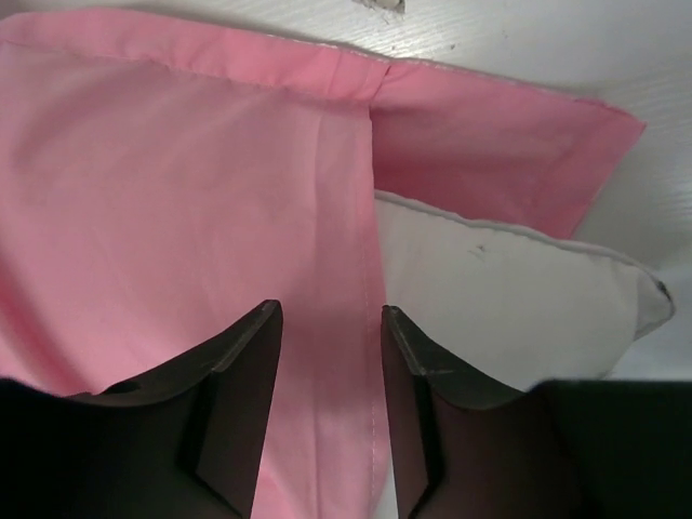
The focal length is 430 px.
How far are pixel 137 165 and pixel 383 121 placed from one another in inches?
5.30

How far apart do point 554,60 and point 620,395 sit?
24.0 cm

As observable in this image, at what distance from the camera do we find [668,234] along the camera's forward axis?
24.9 centimetres

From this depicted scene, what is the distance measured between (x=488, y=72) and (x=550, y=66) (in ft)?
0.105

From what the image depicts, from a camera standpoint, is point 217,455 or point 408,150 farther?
point 408,150

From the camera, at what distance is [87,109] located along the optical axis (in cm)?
21.8

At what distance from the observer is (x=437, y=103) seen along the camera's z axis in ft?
0.783

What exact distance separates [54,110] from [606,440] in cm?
26.4

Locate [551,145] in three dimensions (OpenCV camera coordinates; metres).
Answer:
(0.117, -0.067, 0.240)

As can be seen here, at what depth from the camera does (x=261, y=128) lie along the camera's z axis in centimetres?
21.4

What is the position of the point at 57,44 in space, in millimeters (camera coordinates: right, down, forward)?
(-165, -125, 241)

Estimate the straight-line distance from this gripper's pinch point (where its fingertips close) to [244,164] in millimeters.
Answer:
94

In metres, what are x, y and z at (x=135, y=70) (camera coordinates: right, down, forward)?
(-0.117, -0.107, 0.234)

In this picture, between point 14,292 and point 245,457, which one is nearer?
point 245,457

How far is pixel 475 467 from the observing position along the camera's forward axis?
0.169 feet

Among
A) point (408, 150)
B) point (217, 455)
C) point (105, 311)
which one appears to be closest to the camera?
point (217, 455)

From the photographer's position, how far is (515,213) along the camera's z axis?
25.9 centimetres

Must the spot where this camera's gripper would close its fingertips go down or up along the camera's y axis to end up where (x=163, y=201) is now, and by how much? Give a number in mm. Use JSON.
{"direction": "up", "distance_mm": 45}

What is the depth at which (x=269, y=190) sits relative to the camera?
0.197m

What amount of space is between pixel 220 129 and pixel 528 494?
213 mm

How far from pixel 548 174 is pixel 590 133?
3.0cm

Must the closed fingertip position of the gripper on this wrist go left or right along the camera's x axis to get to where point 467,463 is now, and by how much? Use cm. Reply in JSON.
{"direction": "right", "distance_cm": 2.2}

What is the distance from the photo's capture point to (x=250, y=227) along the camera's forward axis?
19.0cm

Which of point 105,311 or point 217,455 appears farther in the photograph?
point 105,311

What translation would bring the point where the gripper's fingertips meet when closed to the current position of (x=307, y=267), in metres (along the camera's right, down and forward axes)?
(-0.010, -0.015, 0.033)

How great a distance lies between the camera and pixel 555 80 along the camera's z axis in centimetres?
22.7

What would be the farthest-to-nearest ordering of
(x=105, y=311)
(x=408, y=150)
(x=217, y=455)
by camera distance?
(x=408, y=150)
(x=105, y=311)
(x=217, y=455)
